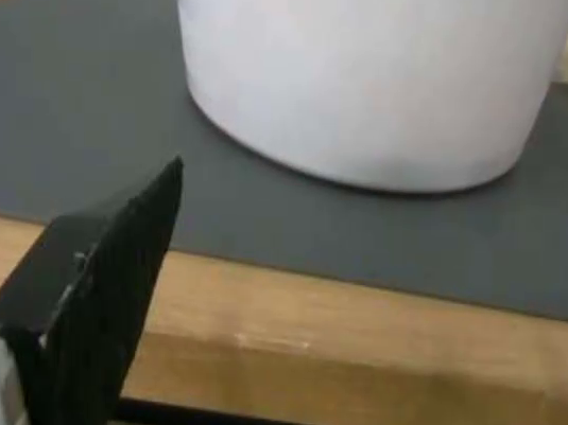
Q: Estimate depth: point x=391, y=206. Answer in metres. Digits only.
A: 0.216
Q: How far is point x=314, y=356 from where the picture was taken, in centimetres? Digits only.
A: 15.1
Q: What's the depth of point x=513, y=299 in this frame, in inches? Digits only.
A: 7.0
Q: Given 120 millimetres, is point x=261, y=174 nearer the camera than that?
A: no
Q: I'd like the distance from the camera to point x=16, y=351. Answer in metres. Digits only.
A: 0.080
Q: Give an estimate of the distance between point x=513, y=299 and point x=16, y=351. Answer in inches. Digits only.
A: 6.1
